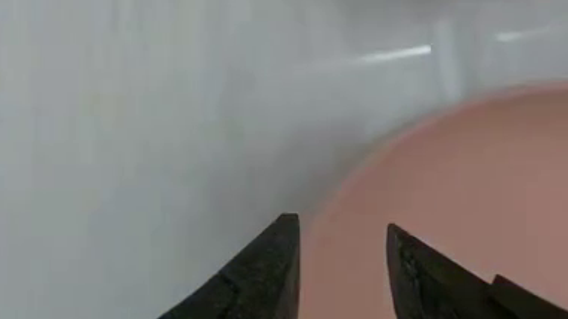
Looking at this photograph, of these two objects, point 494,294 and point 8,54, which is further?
point 8,54

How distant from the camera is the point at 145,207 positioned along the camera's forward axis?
0.619 ft

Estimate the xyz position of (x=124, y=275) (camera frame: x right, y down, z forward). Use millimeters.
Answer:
(-62, 45, 190)

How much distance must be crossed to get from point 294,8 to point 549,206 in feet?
0.386

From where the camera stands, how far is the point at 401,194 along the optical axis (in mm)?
176

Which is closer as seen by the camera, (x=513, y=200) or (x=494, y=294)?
(x=494, y=294)

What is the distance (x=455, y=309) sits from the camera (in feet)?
0.226

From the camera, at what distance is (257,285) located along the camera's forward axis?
0.072m

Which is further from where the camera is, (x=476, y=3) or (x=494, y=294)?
(x=476, y=3)

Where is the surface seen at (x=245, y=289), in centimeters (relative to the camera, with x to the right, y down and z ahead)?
(-0.6, 1.9, 7.0)

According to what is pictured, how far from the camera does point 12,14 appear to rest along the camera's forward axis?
19.3 cm

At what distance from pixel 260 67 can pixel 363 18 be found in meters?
0.043

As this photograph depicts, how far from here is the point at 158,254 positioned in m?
0.189

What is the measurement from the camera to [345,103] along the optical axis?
7.11 inches

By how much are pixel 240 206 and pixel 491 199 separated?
92 millimetres

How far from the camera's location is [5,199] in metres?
0.194

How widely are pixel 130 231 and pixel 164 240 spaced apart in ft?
0.046
